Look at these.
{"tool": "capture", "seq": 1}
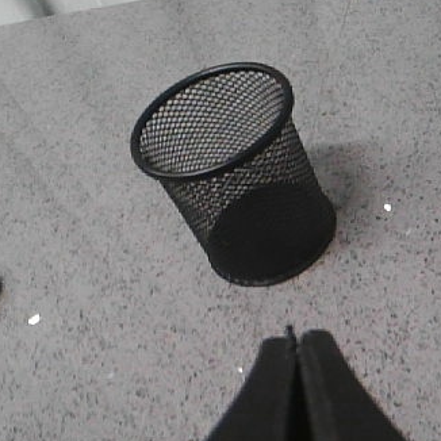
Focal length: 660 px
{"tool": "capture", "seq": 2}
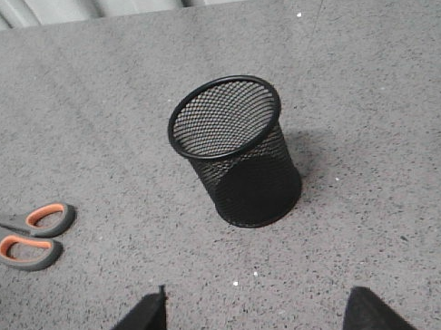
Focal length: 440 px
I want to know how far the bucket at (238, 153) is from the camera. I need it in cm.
30.4cm
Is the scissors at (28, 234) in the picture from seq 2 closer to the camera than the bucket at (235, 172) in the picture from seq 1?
No
